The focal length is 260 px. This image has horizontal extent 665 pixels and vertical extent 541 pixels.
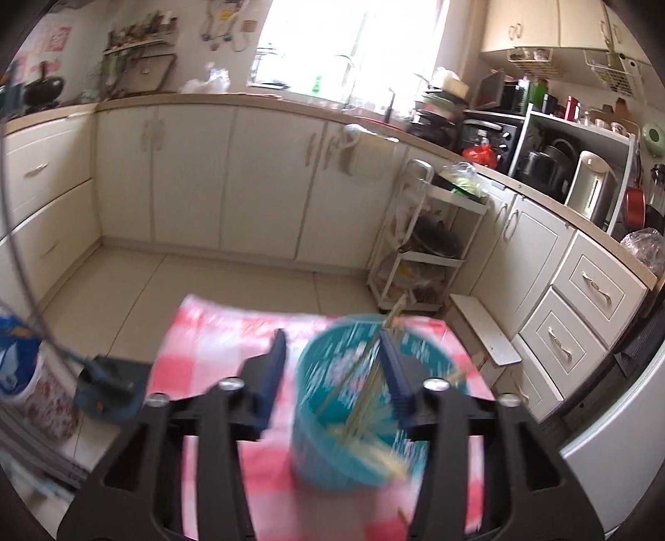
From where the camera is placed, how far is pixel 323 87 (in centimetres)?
126.7

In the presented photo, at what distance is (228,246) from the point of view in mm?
1141

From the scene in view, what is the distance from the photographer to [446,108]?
3.533 ft

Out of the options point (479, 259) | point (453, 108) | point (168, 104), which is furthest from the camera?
point (453, 108)

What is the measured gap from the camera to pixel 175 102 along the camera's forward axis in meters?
0.73

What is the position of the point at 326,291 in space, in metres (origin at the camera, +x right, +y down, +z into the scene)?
(-0.019, 0.100, 1.210)

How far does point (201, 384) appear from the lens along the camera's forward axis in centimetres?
25.5

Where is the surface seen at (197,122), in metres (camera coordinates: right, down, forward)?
(-0.537, -0.598, 0.804)

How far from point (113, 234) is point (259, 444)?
135.5cm

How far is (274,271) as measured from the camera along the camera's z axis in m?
1.24

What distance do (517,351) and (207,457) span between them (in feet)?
3.33

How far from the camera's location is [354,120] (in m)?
0.90

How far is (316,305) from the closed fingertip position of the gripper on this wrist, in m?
0.99

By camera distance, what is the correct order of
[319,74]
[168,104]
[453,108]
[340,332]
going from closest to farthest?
[340,332] → [168,104] → [453,108] → [319,74]

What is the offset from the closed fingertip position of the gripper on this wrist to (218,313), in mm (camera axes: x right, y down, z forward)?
(-173, 31, 235)

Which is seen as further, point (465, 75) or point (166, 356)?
point (465, 75)

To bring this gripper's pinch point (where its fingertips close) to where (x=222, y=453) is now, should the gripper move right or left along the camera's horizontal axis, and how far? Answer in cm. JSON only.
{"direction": "left", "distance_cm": 2.6}

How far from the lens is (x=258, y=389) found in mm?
75

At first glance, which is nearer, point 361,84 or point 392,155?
point 392,155

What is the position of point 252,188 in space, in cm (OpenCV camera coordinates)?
(-32.9, -34.5, 100.8)

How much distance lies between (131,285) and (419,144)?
4.655ft

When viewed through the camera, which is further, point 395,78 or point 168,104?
point 395,78

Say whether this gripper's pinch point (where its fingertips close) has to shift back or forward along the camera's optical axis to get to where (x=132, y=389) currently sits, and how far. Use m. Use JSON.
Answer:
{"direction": "forward", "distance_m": 0.355}

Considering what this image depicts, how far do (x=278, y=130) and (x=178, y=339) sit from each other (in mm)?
880

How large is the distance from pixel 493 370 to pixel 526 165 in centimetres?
93.4

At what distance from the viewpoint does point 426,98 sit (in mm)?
1101

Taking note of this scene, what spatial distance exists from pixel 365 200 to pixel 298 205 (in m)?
0.30
